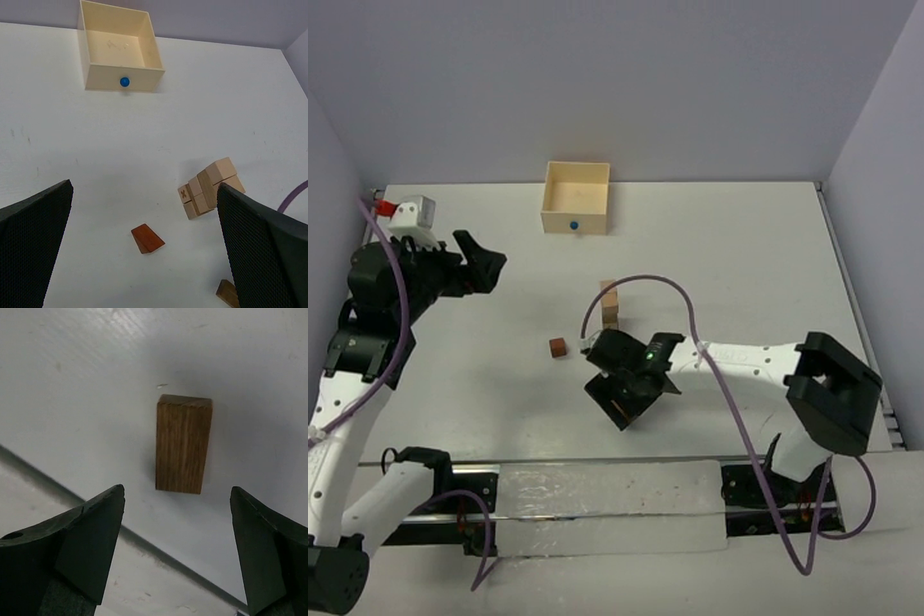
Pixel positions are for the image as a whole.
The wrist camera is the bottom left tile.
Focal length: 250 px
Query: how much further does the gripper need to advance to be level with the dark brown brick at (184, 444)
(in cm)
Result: 1.8
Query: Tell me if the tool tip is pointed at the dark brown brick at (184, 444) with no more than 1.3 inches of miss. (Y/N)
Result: Y.
